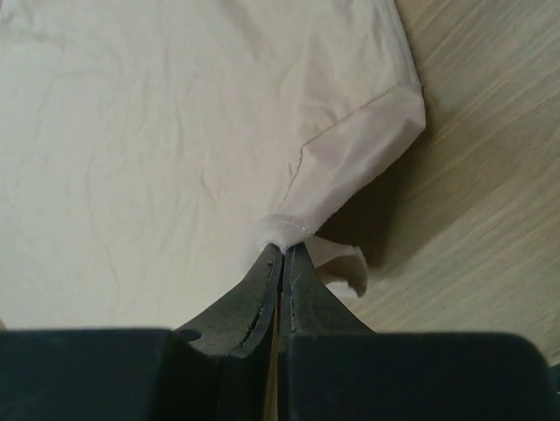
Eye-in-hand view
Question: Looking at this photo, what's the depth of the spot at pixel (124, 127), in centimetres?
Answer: It's 41.2 centimetres away.

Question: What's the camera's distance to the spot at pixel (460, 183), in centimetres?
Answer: Maybe 25.4 centimetres.

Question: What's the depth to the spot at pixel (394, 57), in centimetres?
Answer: I'd say 25.9 centimetres.

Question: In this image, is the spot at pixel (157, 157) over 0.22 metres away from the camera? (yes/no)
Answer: yes

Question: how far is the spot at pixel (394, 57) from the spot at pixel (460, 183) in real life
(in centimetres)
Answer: Around 8.5 centimetres, point to point.

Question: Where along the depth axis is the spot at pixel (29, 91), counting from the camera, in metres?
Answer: Roughly 0.488 metres.

